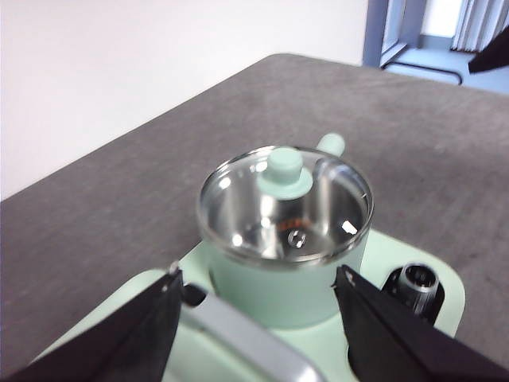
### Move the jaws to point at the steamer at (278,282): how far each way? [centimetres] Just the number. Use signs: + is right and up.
1.3, -9.5

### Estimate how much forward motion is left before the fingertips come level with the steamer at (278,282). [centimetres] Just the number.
13.5

